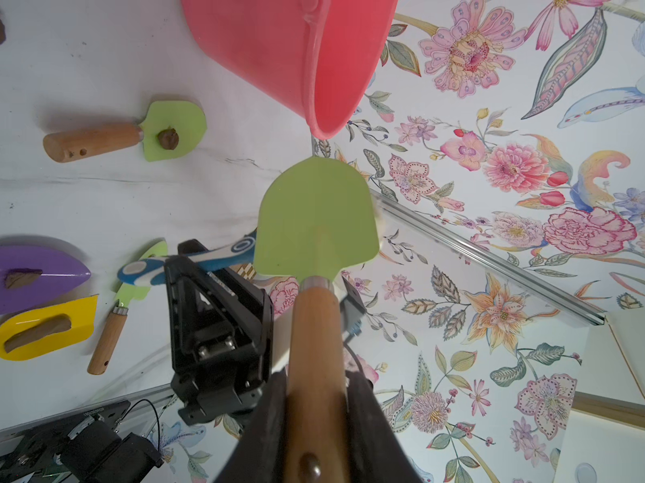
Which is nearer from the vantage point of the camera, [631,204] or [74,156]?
[74,156]

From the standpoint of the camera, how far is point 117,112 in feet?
0.889

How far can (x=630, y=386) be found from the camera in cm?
173.3

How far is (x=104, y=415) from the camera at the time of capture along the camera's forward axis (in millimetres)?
489

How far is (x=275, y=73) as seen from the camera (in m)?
0.255

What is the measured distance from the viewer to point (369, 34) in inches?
13.49

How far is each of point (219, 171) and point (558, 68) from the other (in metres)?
0.545

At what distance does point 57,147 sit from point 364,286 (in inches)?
29.37

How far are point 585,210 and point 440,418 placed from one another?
576 millimetres

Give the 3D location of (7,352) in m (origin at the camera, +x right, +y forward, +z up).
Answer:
(-0.330, 0.279, -0.109)

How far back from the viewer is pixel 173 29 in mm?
282

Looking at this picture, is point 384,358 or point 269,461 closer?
point 269,461

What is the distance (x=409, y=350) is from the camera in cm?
78.8

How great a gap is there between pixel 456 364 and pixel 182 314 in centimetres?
80.1

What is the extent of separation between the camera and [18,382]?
0.318m

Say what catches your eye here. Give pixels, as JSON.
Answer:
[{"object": "blade face seen there", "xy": [318, 221]}]

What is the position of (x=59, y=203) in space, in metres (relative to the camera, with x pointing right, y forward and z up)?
(-0.262, 0.263, 0.035)

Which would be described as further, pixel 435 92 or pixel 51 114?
pixel 435 92
